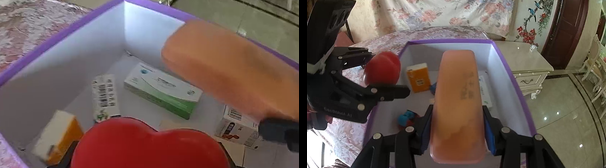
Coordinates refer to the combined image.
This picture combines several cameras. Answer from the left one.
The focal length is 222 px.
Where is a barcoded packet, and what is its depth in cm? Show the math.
Position in the image: (105, 96)
Edge pixels: (93, 99), (117, 96)
Size in pixels = √((117 - 93)² + (99 - 96)²) = 24 px
Physical size ≈ 3.1 cm
Depth = focal length · physical size / size in pixels = 222 · 3.1 / 24 = 28.7 cm
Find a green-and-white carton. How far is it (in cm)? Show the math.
Position in the image: (162, 89)
Edge pixels: (130, 73), (195, 106)
Size in pixels = √((195 - 130)² + (106 - 73)²) = 73 px
Physical size ≈ 10.2 cm
Depth = focal length · physical size / size in pixels = 222 · 10.2 / 73 = 31.0 cm
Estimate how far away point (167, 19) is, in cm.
28.2
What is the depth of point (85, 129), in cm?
27.5
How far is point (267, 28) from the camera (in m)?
1.813
